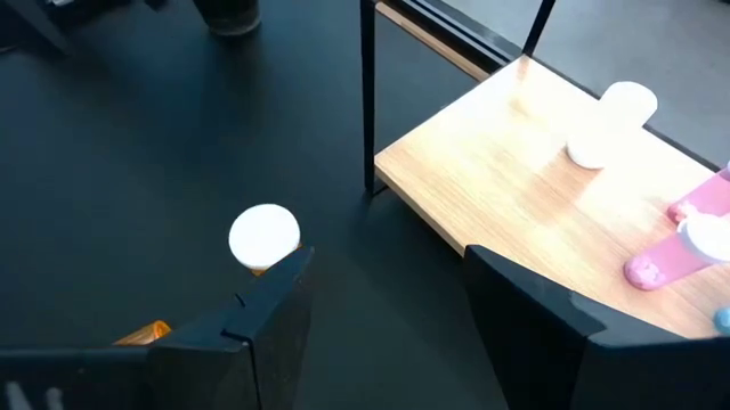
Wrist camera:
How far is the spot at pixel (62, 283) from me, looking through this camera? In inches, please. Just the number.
11.6
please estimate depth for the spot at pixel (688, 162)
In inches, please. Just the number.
11.4
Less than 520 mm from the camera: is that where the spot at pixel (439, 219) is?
yes
